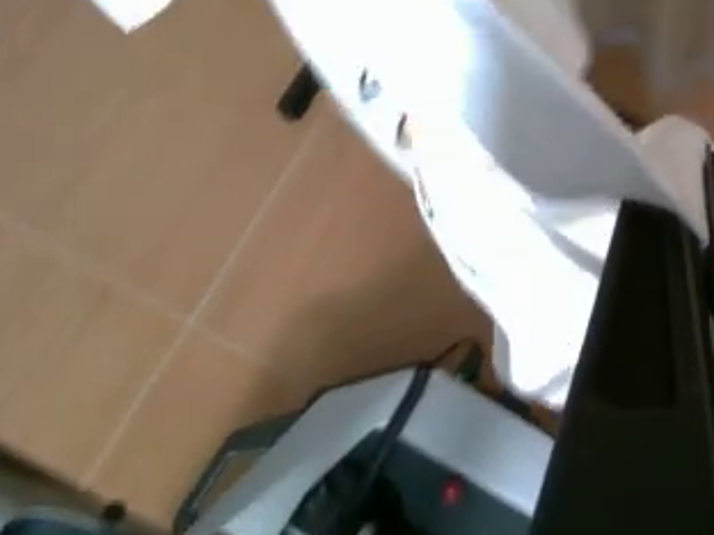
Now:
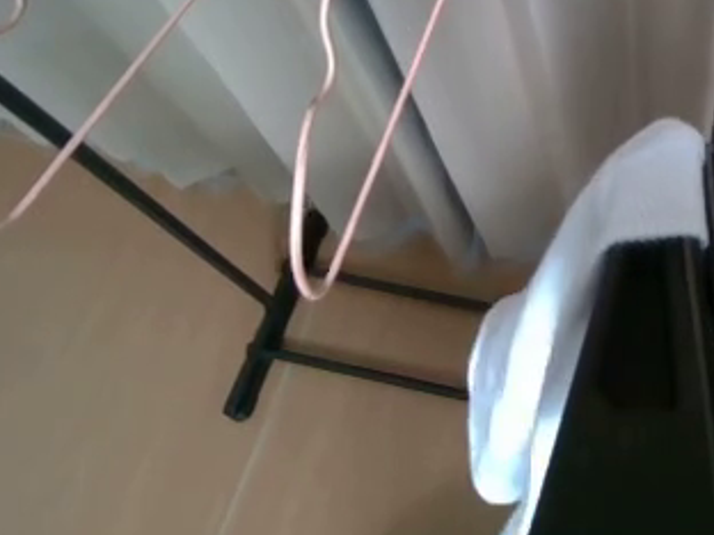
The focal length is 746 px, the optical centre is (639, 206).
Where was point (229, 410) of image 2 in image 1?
[283, 107]
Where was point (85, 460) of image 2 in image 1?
[143, 117]
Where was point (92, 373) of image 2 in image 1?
[157, 37]
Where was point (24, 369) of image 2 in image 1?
[93, 15]
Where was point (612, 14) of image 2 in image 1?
out of view
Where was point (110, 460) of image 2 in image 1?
[166, 124]
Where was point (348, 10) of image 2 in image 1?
out of view
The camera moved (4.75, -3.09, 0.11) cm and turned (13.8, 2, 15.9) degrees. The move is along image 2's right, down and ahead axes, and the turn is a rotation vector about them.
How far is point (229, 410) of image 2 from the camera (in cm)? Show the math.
Match in image 1: (283, 107)
Lens distortion: small
Corrected for the turn = (283, 107) rotated by (-13.8, -2, -15.9) degrees = (257, 394)
Disparity in x = 257 - 229 = 28 px
Pixels from centre = 257 - 639 = -382 px
Depth = (focal length * move right - pixels from centre * move ahead) / disparity = (746 * 4.75 - (-382) * 0.11) / 28 = (3543.5 - (-42.02)) / 28 = 3585.52 / 28 = 128.1 cm
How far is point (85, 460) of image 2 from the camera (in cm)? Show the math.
Match in image 1: (143, 117)
Lens distortion: too large to triangulate
Estimated depth ≈ 125.7 cm
